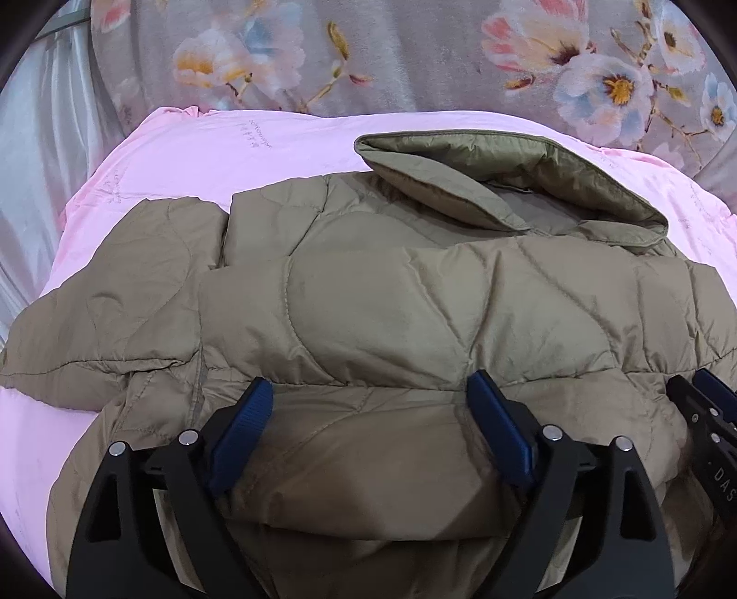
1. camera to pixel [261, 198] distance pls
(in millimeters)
208
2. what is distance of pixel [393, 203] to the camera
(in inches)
7.8
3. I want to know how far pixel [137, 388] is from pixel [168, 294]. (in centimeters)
6.6
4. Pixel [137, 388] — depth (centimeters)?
10.4
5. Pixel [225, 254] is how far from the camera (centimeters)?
16.8
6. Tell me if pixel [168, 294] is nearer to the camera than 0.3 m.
yes
